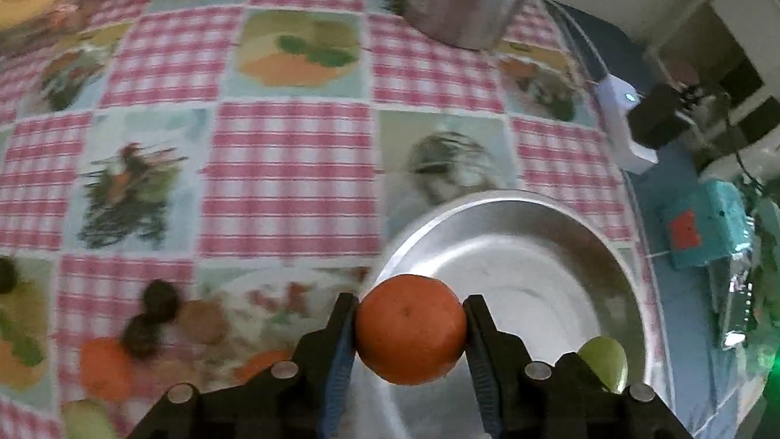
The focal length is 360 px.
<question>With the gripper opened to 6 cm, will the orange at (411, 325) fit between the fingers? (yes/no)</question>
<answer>Yes.</answer>
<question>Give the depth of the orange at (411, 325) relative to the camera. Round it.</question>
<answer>10 cm.</answer>
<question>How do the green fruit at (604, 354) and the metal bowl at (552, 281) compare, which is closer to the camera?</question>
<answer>The green fruit.</answer>
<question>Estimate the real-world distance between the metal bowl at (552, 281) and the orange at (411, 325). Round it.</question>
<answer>19 cm.</answer>
